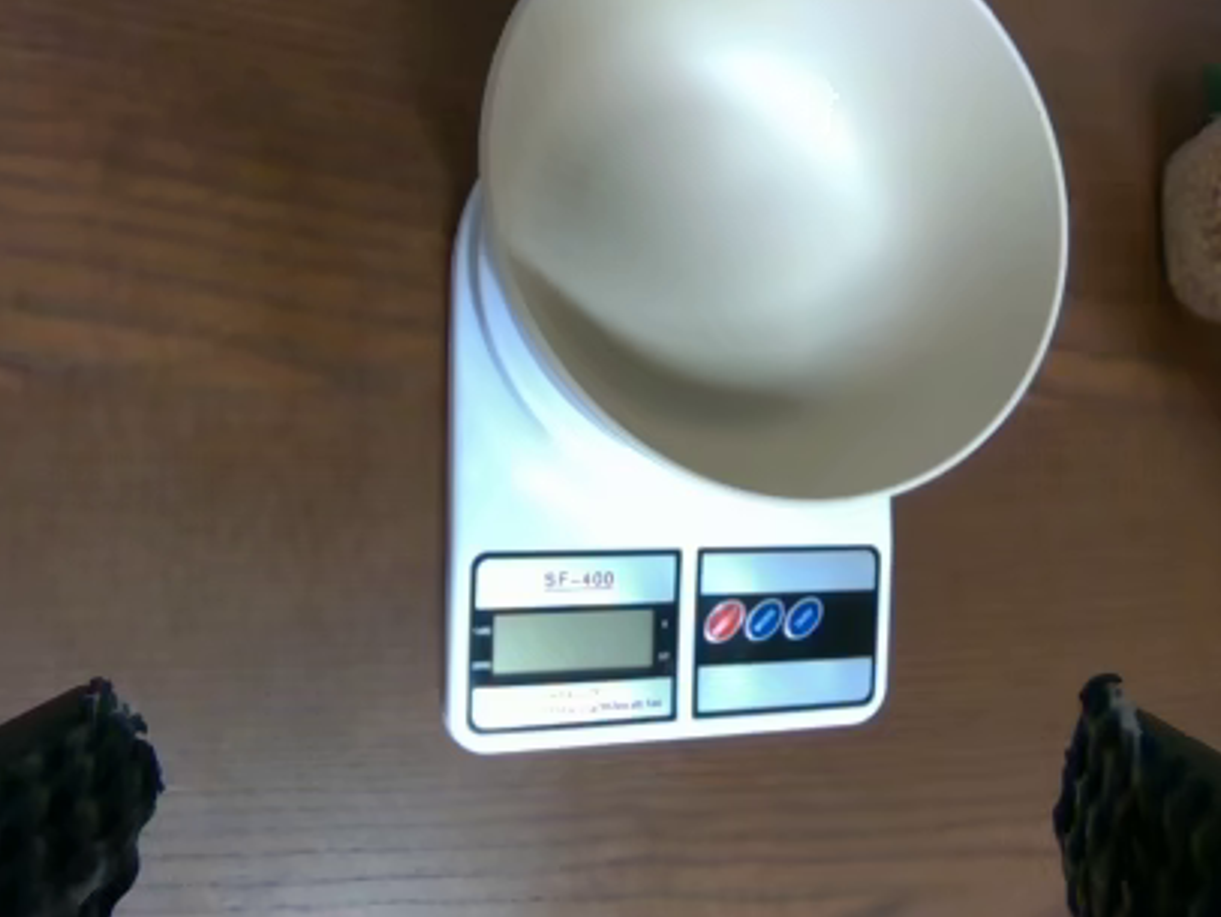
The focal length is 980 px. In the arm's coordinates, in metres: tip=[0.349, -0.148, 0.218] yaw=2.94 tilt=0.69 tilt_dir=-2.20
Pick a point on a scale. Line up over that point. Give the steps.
Scale: pixel (663, 596)
Going straight down, the gripper lands at: (381, 626)
Error right in the image ~ 0.086 m
Error up in the image ~ 0.009 m
Image right, in the arm's axes = (cos(yaw), sin(yaw)) = (cos(2.94), sin(2.94)) = (-0.980, 0.200)
Image up, in the arm's axes = (-sin(yaw), cos(yaw)) = (-0.200, -0.980)
Move = error right * image right + error up * image up = 0.086 * (-0.980, 0.200) + 0.009 * (-0.200, -0.980) = (-0.086, 0.008) m
Goal = tip + move = (0.349, -0.148) + (-0.086, 0.008) = (0.263, -0.140) m
Distance to move = sqrt((-0.086)**2 + 0.008**2) = 0.086 m
Lined up before moving (within 0.02 m)? 0.086 >= 0.02, so no
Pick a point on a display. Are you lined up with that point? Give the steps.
Display: pixel (551, 638)
Going straight down, the gripper lands at: (381, 626)
Error right in the image ~ 0.050 m
Error up in the image ~ -0.003 m
Image right, in the arm's axes = (cos(yaw), sin(yaw)) = (cos(2.94), sin(2.94)) = (-0.980, 0.200)
Image up, in the arm's axes = (-sin(yaw), cos(yaw)) = (-0.200, -0.980)
Move = error right * image right + error up * image up = 0.050 * (-0.980, 0.200) + (-0.003) * (-0.200, -0.980) = (-0.048, 0.013) m
Goal = tip + move = (0.349, -0.148) + (-0.048, 0.013) = (0.301, -0.135) m
Distance to move = sqrt((-0.048)**2 + 0.013**2) = 0.050 m
Lined up (within 0.02 m)? 0.050 >= 0.02, so no
